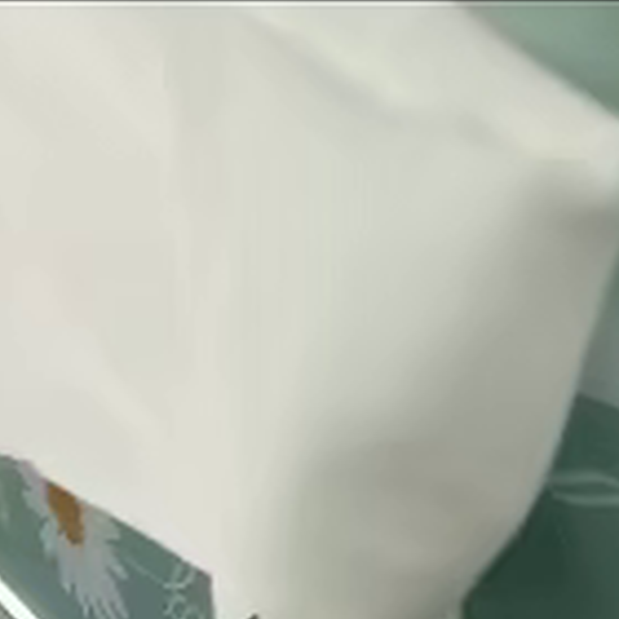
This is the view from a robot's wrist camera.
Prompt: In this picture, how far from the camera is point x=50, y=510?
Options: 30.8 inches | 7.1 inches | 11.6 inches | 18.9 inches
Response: 18.9 inches

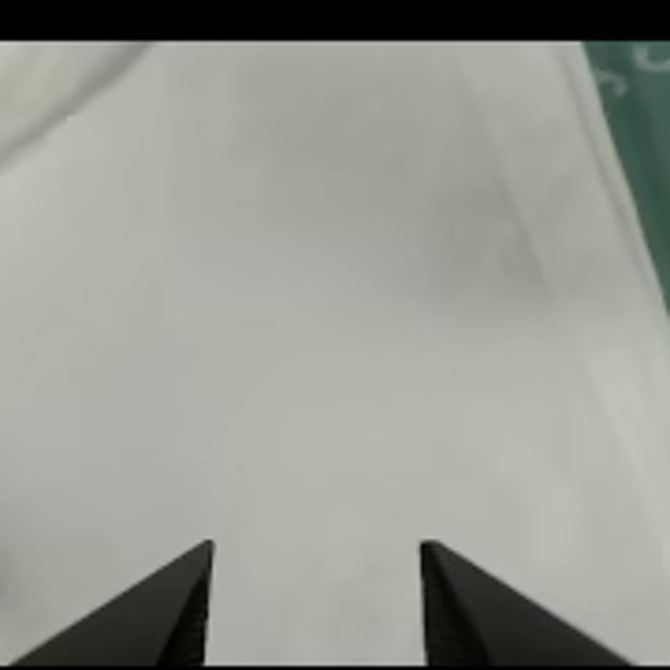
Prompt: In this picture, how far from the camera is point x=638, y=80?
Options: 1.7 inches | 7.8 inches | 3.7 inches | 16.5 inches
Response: 7.8 inches

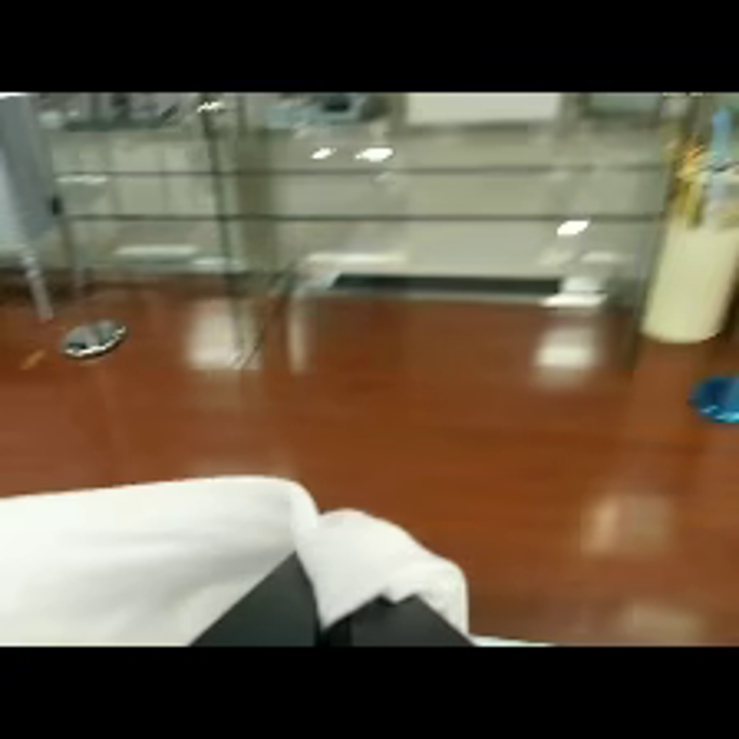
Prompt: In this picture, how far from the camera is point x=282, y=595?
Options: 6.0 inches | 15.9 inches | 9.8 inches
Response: 6.0 inches

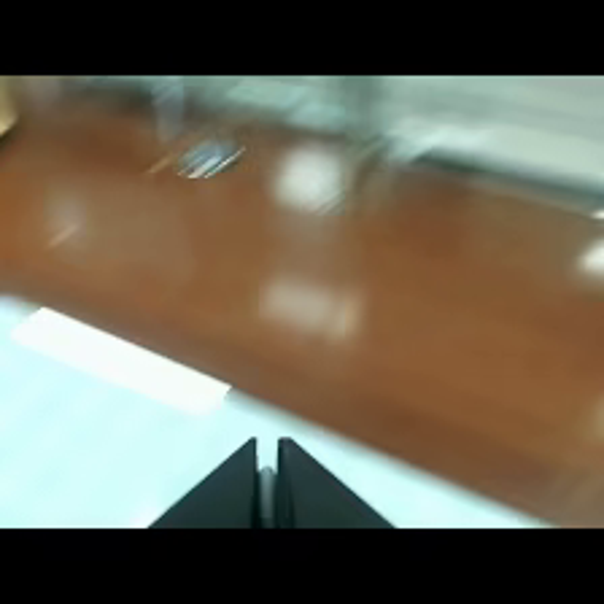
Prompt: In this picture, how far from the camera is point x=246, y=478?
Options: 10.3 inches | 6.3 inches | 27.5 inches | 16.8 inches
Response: 6.3 inches

